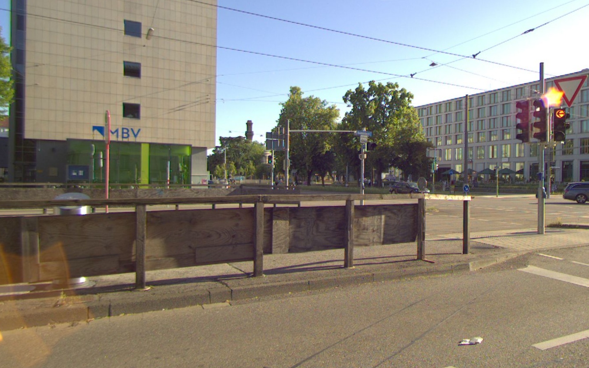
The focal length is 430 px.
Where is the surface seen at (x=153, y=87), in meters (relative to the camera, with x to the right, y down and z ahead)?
(-11.84, -7.89, 38.20)

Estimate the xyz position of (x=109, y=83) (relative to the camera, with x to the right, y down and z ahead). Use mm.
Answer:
(-14840, -7823, 36892)

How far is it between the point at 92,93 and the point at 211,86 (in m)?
9.39

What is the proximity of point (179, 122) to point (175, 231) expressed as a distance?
35104mm

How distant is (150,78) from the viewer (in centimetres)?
3810

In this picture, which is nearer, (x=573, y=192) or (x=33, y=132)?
(x=573, y=192)

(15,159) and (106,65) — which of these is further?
(15,159)

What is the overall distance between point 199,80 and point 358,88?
31.4 meters

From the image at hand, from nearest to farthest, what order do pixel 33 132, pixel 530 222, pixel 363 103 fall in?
pixel 530 222, pixel 33 132, pixel 363 103

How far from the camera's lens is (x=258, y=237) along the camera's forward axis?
592 centimetres

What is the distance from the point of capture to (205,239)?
222 inches

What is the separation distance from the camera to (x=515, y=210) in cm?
1823

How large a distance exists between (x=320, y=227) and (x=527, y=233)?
6566 millimetres

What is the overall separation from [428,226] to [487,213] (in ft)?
17.6

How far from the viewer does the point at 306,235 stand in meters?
6.23

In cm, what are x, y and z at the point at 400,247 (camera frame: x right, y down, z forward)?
(201, 116, 797)

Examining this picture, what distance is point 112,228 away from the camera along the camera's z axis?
523cm

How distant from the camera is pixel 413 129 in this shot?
185 feet

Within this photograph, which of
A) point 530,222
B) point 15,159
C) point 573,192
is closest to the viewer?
point 530,222

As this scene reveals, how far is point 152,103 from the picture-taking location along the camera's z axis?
125ft

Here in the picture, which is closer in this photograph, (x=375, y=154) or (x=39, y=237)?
(x=39, y=237)

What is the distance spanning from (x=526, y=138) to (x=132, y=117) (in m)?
33.5

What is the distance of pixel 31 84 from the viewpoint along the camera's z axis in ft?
114
